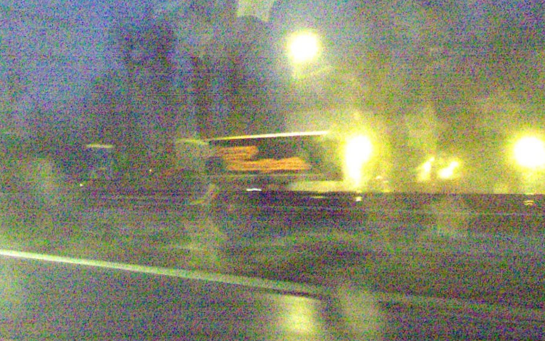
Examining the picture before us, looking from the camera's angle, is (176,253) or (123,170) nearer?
(176,253)

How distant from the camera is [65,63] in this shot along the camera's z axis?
27.4 m

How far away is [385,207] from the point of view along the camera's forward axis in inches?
560

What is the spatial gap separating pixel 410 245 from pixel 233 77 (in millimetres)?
42612

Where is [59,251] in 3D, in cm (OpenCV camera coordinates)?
(-418, 155, 1149)

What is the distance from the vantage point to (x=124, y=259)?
34.2ft

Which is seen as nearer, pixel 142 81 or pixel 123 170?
pixel 123 170

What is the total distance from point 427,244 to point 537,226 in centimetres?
276

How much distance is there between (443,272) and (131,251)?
19.4 ft

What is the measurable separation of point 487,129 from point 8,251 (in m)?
37.4

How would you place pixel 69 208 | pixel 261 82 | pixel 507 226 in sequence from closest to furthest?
pixel 507 226 < pixel 69 208 < pixel 261 82

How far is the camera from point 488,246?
9.68 metres

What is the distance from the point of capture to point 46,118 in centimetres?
7277

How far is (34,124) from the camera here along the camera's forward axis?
2871 inches

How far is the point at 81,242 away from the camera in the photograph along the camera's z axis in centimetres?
1225

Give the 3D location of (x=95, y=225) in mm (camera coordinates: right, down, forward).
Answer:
(-4477, 1338, 14748)

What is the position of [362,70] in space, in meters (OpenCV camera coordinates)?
(6.30, -6.88, 42.41)

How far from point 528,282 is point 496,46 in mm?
34479

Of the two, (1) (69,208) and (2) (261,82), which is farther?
(2) (261,82)

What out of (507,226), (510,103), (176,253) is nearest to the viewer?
(176,253)

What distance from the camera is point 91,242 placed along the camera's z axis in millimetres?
12148

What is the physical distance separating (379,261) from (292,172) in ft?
92.5

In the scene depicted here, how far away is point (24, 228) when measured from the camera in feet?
47.9
